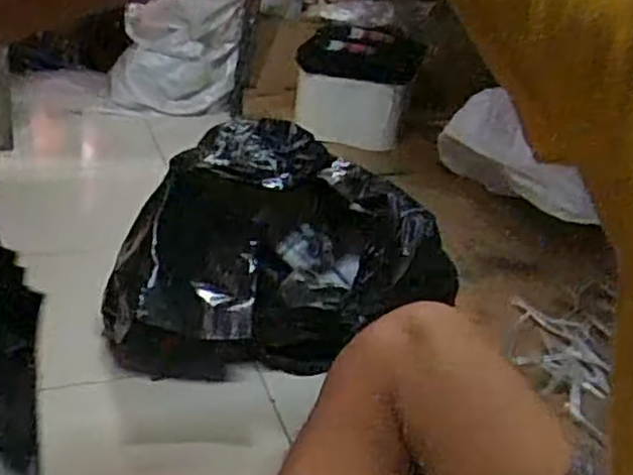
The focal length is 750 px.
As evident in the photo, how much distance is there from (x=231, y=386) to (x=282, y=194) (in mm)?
266

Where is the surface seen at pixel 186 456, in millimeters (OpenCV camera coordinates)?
(-136, 230, 800)

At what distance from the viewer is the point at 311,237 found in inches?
40.63

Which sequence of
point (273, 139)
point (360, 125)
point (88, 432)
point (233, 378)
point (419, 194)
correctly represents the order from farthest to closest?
point (360, 125) > point (419, 194) > point (273, 139) > point (233, 378) > point (88, 432)

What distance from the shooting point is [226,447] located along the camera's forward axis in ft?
2.648

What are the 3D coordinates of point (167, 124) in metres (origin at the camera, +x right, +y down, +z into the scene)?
(-0.327, -0.249, 1.661)

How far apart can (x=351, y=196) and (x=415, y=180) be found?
0.527m

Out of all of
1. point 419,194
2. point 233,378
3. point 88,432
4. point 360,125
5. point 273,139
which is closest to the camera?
point 88,432

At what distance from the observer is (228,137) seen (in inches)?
40.80

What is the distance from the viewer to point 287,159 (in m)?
1.015

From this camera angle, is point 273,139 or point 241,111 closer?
point 273,139

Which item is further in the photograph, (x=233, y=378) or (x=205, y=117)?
(x=205, y=117)

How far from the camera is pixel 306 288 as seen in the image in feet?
2.751

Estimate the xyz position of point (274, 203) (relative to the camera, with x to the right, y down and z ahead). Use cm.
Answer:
(-5.6, -4.6, 100.3)

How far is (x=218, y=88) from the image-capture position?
1628 mm

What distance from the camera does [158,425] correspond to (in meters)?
0.808

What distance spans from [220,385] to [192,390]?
0.110 feet

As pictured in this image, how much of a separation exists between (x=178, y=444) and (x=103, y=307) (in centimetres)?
19.8

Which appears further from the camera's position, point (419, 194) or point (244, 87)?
point (244, 87)

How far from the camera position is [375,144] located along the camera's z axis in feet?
5.546

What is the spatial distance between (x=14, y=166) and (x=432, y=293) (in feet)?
2.564

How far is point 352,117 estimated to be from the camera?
162.7cm
